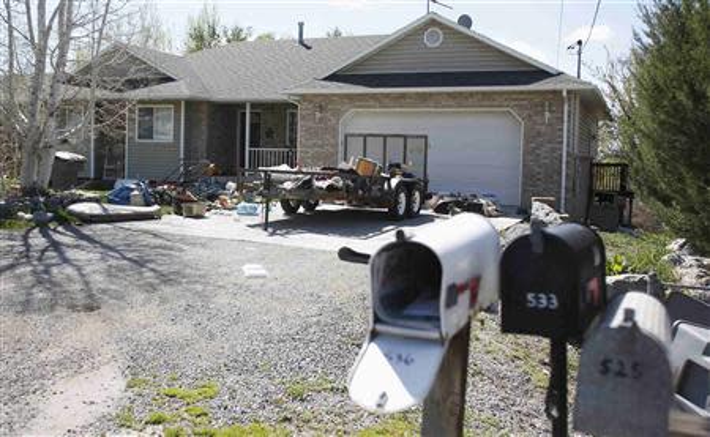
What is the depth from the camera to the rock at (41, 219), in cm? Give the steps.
Edge pixels: (31, 217), (53, 217)
True span parallel to the image plane ≈ 36.1 cm
Span in the image = 53 - 31 = 22 px
Focal length ≈ 750 px
Depth = focal length · true span / span in the image = 750 · 36.1 / 22 = 1230.7 cm
